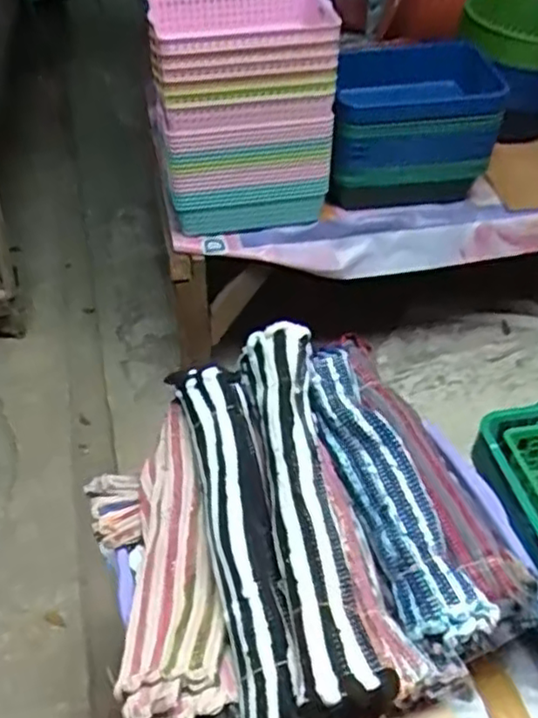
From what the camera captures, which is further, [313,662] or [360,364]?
[360,364]

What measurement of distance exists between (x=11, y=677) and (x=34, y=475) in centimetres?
46.8

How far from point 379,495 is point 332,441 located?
3.62 inches

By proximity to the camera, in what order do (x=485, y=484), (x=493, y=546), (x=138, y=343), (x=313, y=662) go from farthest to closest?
(x=138, y=343) → (x=485, y=484) → (x=493, y=546) → (x=313, y=662)

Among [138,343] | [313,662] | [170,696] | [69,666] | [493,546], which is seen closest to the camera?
[313,662]

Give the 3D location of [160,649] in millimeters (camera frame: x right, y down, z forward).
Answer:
(-107, 286, 659)

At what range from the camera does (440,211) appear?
5.176 feet

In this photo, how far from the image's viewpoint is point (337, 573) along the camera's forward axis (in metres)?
0.617

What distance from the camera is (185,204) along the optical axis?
4.810ft

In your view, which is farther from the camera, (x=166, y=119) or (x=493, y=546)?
(x=166, y=119)

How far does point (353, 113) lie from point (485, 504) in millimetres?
925

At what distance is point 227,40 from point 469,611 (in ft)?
3.504

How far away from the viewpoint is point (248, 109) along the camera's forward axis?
1362 mm

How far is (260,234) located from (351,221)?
0.679ft

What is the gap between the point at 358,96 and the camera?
1530 mm

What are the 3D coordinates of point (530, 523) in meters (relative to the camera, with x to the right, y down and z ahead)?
(0.302, 0.192, 0.812)

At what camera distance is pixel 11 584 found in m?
1.309

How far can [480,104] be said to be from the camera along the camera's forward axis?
58.38 inches

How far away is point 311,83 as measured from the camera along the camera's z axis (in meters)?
1.347

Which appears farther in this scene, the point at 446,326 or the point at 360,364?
the point at 446,326

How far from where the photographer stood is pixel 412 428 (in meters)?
0.819

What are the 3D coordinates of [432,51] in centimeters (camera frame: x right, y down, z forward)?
(35.8, -67.3, 159.2)

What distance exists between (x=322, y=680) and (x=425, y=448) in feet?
1.085
